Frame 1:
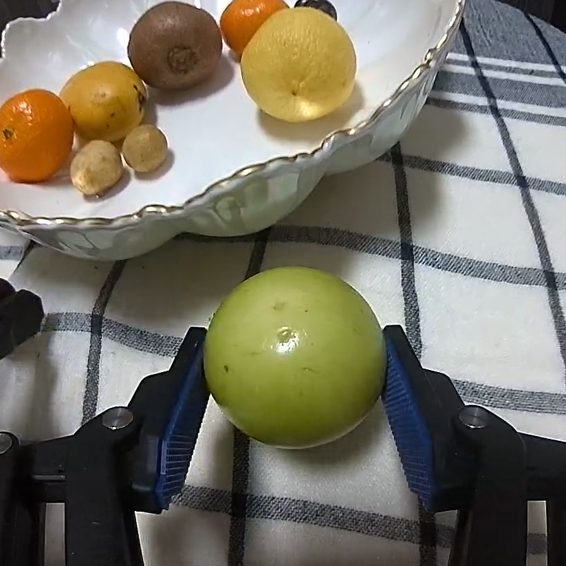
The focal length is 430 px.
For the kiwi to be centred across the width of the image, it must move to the right.
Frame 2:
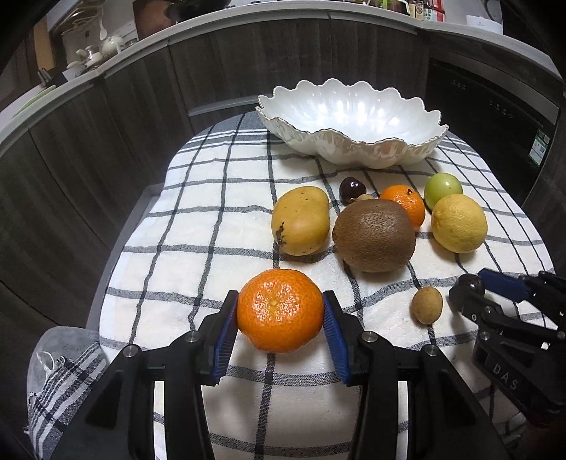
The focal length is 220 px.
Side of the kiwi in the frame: right.
